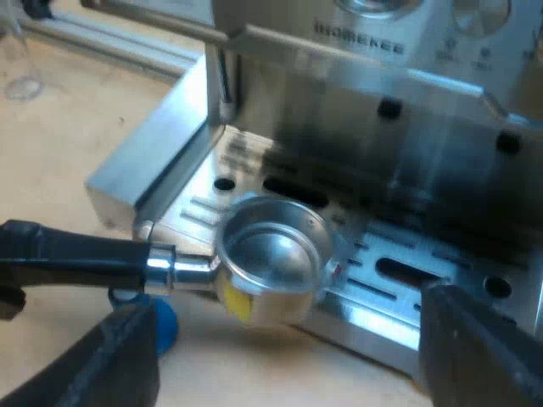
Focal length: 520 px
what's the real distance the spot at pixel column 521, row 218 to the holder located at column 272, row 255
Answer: Approximately 231mm.
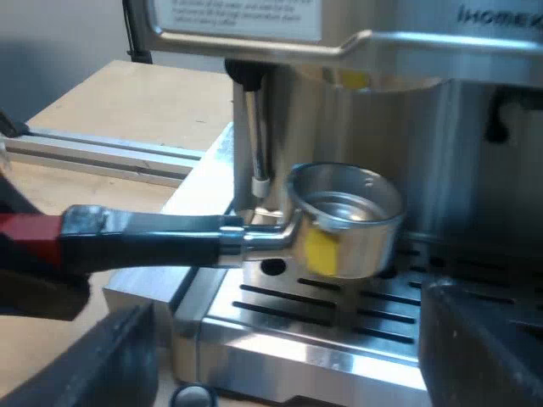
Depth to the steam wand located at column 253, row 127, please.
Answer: Approximately 359mm.
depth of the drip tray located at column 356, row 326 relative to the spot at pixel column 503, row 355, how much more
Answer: Approximately 240mm.
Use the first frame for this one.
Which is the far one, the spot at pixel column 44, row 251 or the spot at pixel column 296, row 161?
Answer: The spot at pixel column 296, row 161.
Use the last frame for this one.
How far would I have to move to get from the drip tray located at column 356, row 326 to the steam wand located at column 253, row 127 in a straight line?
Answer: Approximately 150mm.
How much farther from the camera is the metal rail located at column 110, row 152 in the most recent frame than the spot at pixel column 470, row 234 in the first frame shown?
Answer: 145mm.
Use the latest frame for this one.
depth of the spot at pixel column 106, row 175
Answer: Approximately 555mm.
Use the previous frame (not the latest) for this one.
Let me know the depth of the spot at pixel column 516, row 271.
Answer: Approximately 375mm.
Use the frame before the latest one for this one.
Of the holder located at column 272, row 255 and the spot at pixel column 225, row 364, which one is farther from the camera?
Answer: The spot at pixel column 225, row 364.
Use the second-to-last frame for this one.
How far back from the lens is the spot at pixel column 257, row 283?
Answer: Approximately 224mm.
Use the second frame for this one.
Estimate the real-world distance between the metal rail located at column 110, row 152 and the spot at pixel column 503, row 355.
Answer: Approximately 511mm.
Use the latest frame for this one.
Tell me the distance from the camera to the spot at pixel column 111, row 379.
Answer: Approximately 86mm.
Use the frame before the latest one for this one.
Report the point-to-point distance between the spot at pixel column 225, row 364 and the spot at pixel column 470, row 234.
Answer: Approximately 209mm.
